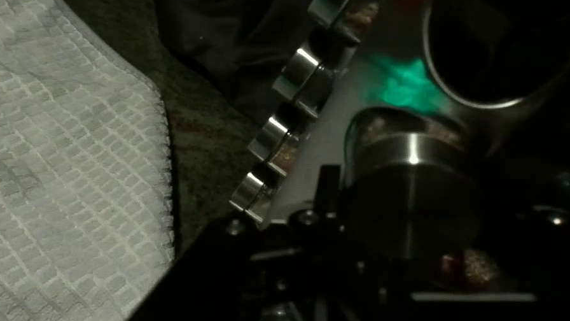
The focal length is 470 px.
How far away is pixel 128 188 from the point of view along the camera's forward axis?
14.30 inches

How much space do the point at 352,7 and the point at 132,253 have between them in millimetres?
219

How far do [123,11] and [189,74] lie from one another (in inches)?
4.53

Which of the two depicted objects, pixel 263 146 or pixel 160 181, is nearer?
pixel 263 146

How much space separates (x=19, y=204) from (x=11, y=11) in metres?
0.230

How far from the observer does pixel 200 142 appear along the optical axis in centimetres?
44.9

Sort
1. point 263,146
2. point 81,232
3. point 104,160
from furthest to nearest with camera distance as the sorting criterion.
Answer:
point 104,160 > point 81,232 > point 263,146

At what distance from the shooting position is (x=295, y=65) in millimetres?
257

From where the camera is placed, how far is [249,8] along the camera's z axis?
0.572 metres

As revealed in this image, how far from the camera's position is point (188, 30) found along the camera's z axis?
0.520 metres

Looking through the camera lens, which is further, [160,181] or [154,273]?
[160,181]

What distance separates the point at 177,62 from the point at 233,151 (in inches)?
5.12

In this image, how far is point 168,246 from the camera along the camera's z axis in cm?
33.6

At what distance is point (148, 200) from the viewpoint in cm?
35.3

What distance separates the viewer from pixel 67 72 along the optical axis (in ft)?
1.475

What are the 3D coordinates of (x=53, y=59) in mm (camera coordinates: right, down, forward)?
(-217, -95, 454)

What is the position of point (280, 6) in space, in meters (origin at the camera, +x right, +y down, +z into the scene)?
(-0.005, -0.187, 0.560)
